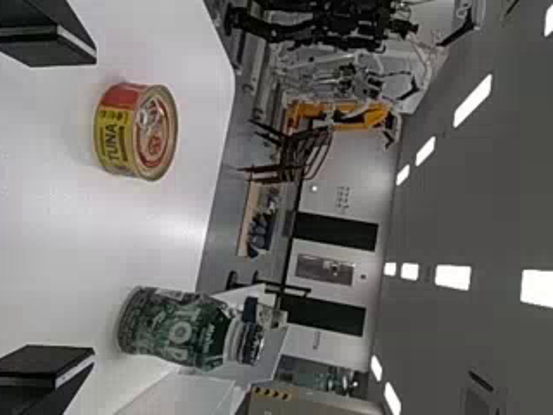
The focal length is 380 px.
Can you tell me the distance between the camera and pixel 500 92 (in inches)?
173.37

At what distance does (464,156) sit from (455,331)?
2.412m

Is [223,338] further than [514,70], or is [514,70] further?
[514,70]

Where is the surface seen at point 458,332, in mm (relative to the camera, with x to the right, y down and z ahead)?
(2182, 1501, 4438)

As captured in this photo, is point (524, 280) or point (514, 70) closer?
point (524, 280)

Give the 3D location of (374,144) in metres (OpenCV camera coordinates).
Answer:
(2.514, -1.627, 9.600)

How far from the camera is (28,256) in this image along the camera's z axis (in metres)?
0.229

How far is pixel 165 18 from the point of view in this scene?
356 millimetres

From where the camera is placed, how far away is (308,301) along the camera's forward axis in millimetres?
9908

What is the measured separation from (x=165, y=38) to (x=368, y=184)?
958.9cm

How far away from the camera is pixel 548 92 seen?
10.922 feet

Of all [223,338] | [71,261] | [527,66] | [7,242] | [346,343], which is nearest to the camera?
[7,242]

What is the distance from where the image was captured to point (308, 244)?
32.480 feet

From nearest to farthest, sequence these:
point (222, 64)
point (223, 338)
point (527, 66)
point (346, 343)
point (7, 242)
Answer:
point (7, 242)
point (223, 338)
point (222, 64)
point (527, 66)
point (346, 343)

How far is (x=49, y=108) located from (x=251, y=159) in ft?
14.345

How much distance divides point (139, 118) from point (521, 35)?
5.105m

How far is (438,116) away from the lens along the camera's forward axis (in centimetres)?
702.6

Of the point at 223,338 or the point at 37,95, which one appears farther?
the point at 223,338

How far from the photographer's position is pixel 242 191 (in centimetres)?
445.1

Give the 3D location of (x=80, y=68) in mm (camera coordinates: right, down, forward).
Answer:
(-130, -93, 247)

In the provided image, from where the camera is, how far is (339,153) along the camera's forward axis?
31.960ft

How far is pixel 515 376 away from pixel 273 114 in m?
3.941

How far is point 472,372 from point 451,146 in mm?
3511
